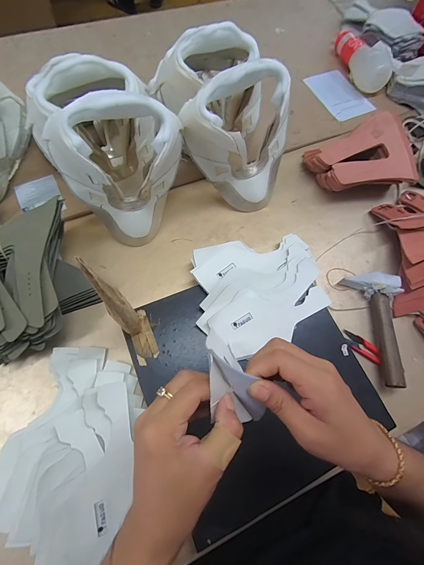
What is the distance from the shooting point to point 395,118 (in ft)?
1.72

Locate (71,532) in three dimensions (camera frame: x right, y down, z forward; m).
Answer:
(-0.160, 0.285, 0.316)

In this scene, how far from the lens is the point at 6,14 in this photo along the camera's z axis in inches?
58.30

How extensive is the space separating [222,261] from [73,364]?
26.2 centimetres

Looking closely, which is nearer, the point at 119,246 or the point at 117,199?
the point at 117,199

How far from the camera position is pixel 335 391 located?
21.0 centimetres

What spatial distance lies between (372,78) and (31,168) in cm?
73.4

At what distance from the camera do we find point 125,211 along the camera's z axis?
430 mm

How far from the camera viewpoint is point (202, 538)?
32.7cm

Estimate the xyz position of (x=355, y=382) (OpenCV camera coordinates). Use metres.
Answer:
(0.212, 0.148, 0.409)

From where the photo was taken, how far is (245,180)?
1.571 feet

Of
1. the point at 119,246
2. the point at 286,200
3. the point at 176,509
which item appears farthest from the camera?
the point at 286,200

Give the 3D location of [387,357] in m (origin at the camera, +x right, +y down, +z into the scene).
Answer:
(0.264, 0.113, 0.417)

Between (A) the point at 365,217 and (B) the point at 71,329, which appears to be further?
(A) the point at 365,217

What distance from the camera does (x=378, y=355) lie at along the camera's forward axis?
432mm

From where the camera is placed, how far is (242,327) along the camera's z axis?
0.41 m

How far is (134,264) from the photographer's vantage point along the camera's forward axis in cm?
47.6

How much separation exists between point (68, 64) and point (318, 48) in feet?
2.09

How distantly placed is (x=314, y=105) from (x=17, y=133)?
60.5cm

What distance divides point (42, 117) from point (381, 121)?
57.4 cm

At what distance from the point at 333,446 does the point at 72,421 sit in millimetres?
310

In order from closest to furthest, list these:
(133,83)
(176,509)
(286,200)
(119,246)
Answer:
(176,509)
(133,83)
(119,246)
(286,200)

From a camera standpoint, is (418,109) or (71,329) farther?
(418,109)
